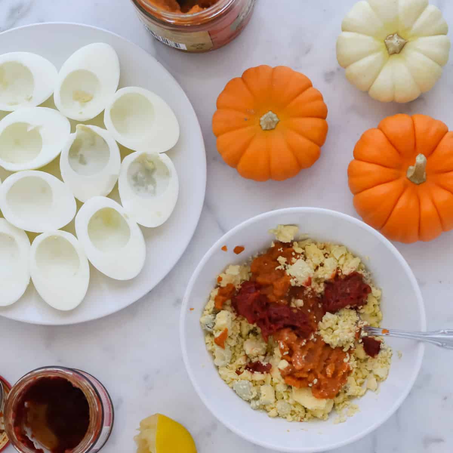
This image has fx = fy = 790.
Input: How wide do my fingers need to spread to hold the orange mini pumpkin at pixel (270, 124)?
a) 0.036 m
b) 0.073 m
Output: b)
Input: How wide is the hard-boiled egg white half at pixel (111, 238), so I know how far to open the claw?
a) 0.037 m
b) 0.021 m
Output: a)
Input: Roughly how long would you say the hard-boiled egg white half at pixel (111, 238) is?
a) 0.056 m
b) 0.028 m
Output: a)
